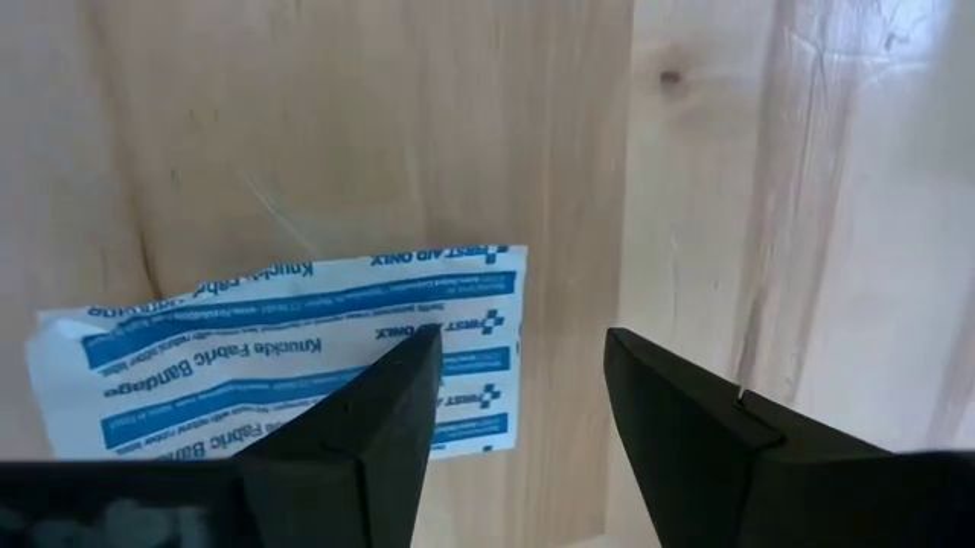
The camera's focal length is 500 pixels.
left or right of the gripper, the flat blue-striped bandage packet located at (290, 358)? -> Going by the photo, left.
